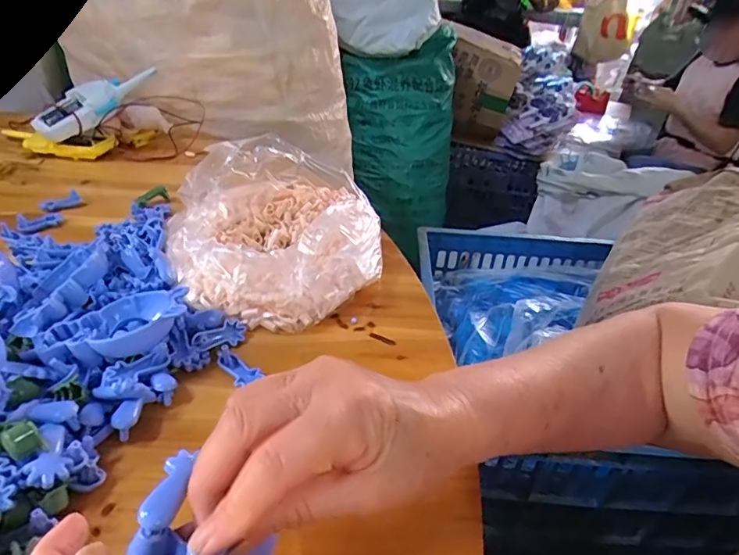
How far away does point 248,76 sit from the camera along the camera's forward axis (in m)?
0.759

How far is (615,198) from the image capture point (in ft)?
4.752

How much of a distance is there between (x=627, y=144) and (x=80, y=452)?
2.021m

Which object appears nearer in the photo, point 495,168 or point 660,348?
point 660,348

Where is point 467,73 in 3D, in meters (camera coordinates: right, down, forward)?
(0.370, -0.771, 1.847)

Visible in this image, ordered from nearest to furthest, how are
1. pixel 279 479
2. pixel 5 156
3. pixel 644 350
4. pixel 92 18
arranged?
pixel 279 479 → pixel 644 350 → pixel 5 156 → pixel 92 18

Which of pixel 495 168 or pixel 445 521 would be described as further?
pixel 495 168

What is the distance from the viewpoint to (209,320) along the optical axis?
366 mm

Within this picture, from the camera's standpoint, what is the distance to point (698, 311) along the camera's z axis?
324 millimetres

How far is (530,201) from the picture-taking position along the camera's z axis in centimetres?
183.0

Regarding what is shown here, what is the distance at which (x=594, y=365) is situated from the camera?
12.16 inches

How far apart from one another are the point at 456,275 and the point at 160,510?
1169 mm

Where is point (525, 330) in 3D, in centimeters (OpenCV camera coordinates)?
(31.7, 10.7, 99.4)

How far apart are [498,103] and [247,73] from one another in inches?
48.79

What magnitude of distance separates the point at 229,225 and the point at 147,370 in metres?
0.191

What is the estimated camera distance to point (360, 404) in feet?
0.628

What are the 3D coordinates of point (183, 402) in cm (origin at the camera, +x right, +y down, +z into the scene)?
(-12.4, 8.4, 32.7)

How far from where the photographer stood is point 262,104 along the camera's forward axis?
78.0cm

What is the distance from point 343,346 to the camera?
377 millimetres

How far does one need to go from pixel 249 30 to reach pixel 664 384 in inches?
28.63

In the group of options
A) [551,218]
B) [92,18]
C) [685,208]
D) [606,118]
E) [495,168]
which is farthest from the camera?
[606,118]

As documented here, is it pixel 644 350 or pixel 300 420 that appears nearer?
pixel 300 420

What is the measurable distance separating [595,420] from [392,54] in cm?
139.0
